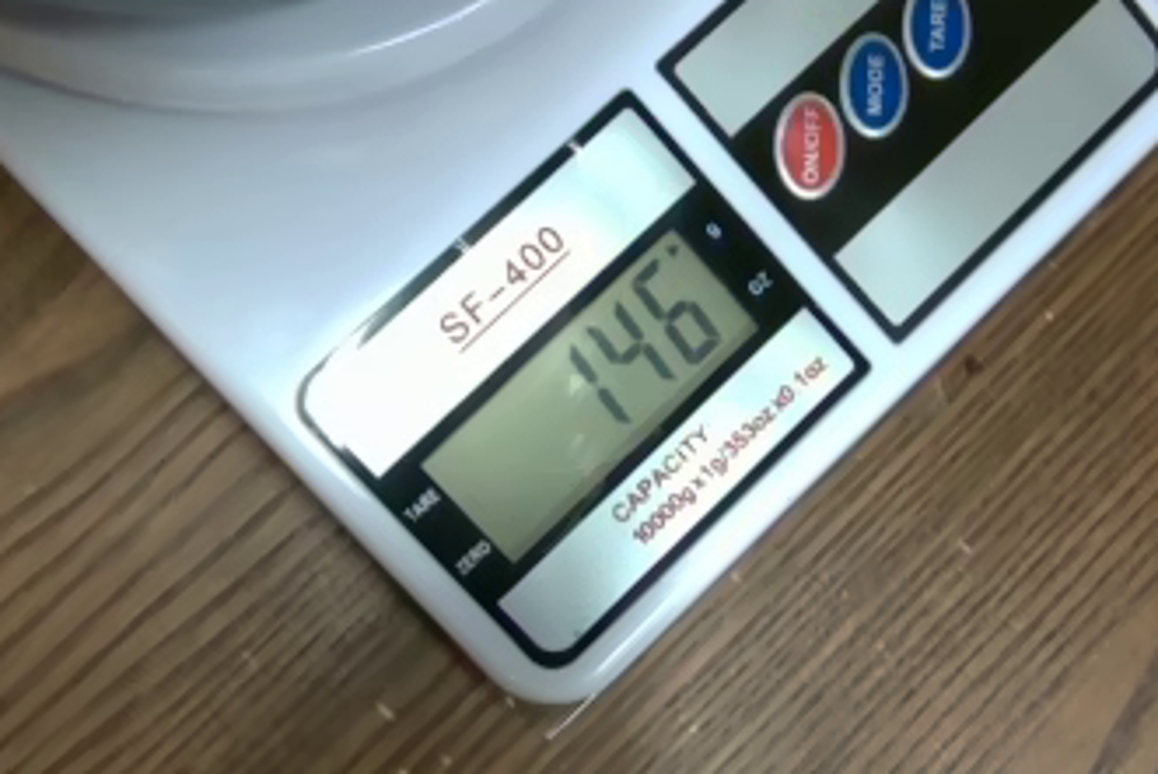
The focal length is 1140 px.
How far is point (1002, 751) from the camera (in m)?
0.186
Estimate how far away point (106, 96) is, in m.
0.158
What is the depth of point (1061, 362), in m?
0.192
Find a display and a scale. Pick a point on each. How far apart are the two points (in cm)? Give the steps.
Display: pixel (645, 348), depth ≈ 16.8 cm
Scale: pixel (565, 211), depth ≈ 16.6 cm
Difference in the image plane ≈ 2.3 cm
Depth difference = 16.8 − 16.6 = 0.2 cm
Distance = √(difference in the image plane² + depth difference²) = √(2.3² + 0.2²) = 2.3 cm
